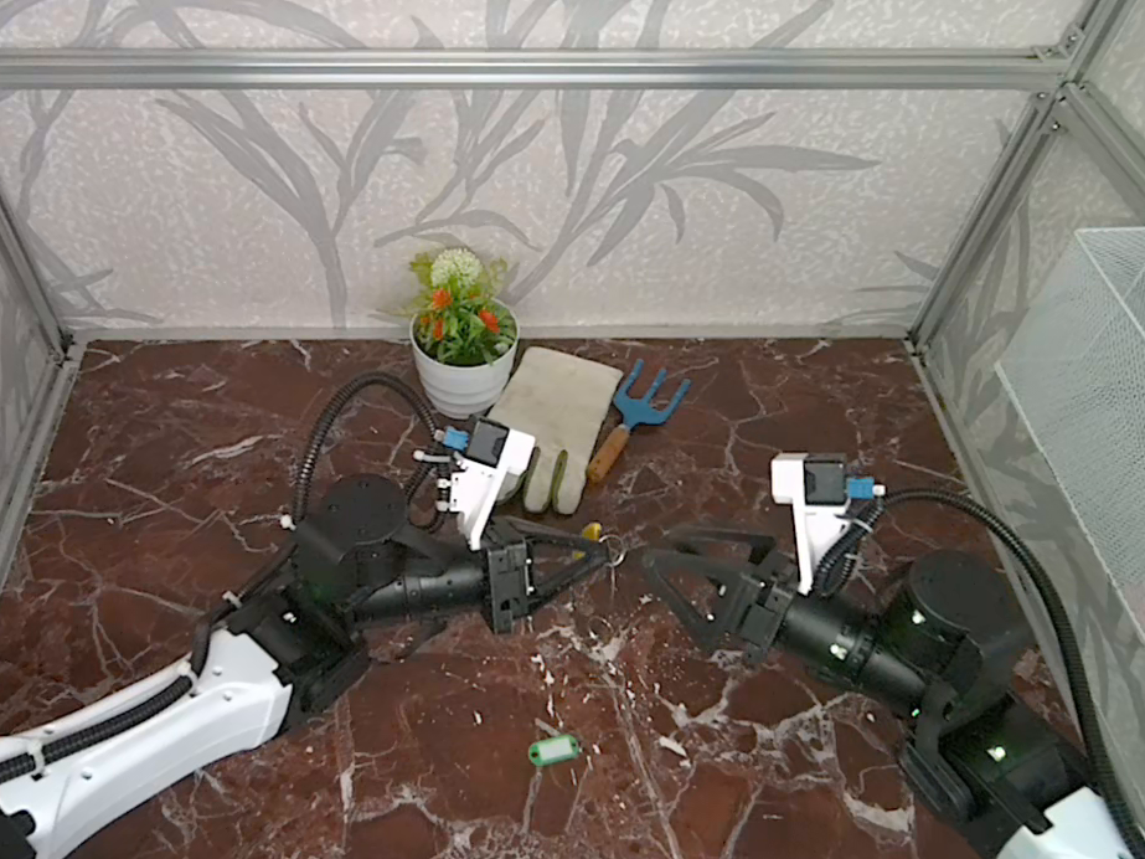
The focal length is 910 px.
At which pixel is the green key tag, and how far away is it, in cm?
(547, 751), 87.9 cm
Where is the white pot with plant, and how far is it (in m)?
(465, 329), 1.028 m
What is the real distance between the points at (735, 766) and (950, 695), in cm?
37.4
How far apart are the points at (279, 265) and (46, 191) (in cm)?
29.1
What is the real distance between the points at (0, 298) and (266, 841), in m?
0.74
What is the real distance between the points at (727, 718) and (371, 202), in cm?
71.2
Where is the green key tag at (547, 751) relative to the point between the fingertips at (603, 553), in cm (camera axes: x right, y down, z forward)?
-2.2, 22.0, 19.0
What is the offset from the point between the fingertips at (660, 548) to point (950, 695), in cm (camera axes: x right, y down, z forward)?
14.0, 6.7, -14.1
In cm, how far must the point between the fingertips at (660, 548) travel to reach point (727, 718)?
32.2
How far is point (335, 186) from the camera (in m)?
1.11
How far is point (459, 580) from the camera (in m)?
0.64
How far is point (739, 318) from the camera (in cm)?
129.0
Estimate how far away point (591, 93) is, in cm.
102.7
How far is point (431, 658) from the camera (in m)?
0.95
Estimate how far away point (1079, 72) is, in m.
0.96
